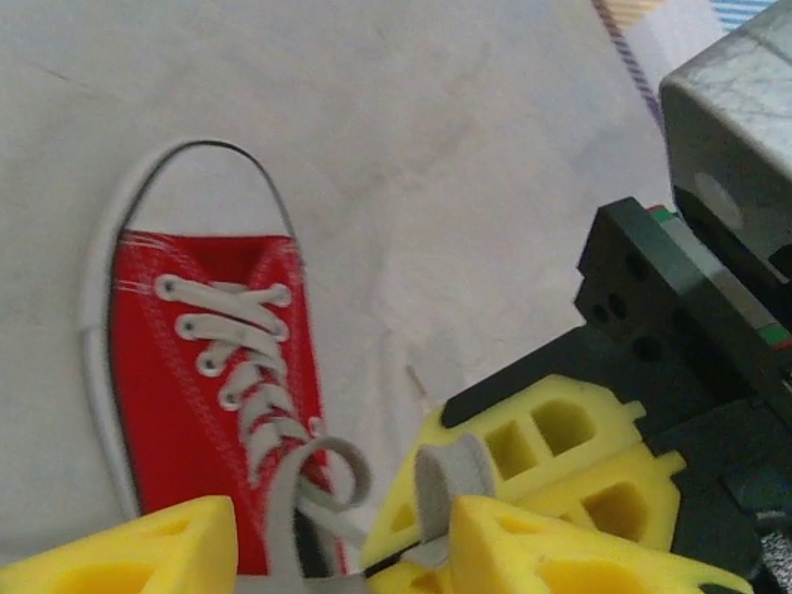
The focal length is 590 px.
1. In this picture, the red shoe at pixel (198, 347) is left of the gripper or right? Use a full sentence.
To line up with the red shoe at pixel (198, 347), the gripper must shift left.
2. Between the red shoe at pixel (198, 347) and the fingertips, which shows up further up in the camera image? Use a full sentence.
In the camera image, the red shoe at pixel (198, 347) appears further up.
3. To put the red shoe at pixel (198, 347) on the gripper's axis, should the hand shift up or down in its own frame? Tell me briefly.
Shift down.
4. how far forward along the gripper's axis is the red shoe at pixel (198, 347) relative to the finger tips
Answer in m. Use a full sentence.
The remaining forward travel before the fingers are even with the red shoe at pixel (198, 347) is 0.120 meters.
